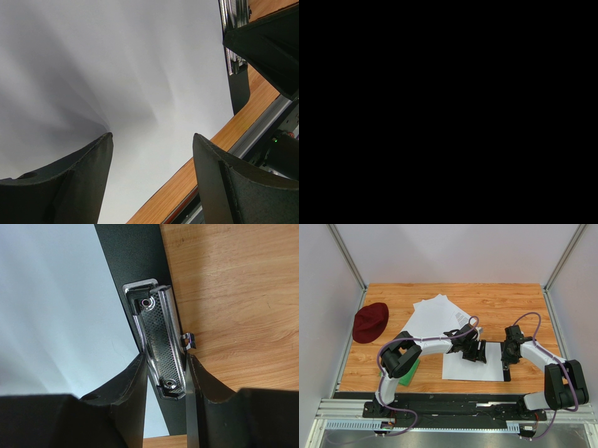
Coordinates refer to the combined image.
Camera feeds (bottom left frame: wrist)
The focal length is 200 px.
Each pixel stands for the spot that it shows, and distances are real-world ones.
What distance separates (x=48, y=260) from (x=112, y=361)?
0.269ft

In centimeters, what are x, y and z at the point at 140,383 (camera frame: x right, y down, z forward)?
(-0.4, 2.3, 9.9)

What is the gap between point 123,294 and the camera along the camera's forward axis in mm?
130

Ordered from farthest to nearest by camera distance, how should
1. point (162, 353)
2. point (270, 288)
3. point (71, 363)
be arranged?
point (71, 363), point (162, 353), point (270, 288)

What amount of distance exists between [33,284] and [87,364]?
0.07 metres

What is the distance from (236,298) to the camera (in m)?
0.12

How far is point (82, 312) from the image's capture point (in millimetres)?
141

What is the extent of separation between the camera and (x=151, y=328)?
0.444 ft

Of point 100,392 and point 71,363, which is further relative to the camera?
point 71,363

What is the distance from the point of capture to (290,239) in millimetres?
103

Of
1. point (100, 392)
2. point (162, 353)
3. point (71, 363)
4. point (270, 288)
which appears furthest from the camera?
point (71, 363)

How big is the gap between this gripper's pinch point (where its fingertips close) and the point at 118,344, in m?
0.04

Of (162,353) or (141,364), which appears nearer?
(141,364)

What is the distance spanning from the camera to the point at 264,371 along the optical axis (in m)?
0.15

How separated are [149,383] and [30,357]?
9.9 centimetres

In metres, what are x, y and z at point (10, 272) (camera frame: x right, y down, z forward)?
(-0.087, -0.040, 0.132)

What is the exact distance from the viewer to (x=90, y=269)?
0.407ft

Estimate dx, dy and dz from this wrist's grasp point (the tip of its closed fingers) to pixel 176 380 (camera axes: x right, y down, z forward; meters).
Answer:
(0.010, 0.019, 0.007)

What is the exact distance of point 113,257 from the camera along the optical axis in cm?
11.9

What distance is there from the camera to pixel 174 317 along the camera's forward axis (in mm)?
129

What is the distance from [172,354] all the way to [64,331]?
81 millimetres

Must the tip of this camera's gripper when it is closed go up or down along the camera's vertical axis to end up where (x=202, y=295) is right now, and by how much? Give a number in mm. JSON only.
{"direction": "up", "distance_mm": 42}

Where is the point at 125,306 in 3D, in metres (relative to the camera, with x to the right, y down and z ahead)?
(-0.015, -0.020, 0.135)

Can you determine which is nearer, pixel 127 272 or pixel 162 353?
pixel 127 272

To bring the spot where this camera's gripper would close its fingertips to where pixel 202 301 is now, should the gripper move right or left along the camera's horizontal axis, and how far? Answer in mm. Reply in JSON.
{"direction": "right", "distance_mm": 23}

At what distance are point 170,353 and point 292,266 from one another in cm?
9.3

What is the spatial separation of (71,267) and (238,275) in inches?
3.98
